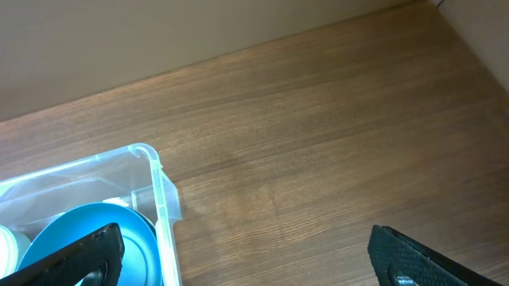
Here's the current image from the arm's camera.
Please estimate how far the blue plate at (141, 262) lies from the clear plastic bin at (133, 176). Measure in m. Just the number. 0.124
